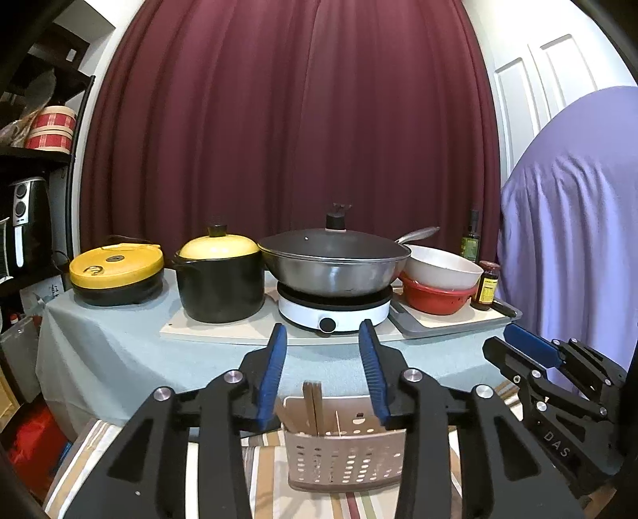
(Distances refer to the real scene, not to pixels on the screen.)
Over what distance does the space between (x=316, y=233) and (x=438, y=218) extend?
652mm

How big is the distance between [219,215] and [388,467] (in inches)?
34.54

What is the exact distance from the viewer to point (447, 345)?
0.463m

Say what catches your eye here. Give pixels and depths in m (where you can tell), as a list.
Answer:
- striped cloth (99,443)
- cloth-covered table (120,350): 0.342 m

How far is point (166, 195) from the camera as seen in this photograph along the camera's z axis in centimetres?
74.1

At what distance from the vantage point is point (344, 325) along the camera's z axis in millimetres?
443

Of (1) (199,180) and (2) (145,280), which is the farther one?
(1) (199,180)

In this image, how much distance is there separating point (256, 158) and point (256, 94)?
10.12 inches

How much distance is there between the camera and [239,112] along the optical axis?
714 mm

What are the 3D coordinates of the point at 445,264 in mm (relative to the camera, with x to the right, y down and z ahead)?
(359, -14, 648)

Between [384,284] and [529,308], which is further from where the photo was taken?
[529,308]

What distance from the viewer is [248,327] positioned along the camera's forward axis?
0.487 meters

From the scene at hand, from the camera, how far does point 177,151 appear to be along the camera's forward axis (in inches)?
27.82

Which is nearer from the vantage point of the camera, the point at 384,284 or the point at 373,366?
the point at 373,366

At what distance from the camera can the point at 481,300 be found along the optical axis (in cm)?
56.1

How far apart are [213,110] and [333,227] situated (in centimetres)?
68.9

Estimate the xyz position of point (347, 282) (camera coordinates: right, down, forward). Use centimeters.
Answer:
(4.4, 2.4, 42.1)

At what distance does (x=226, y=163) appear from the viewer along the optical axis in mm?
772
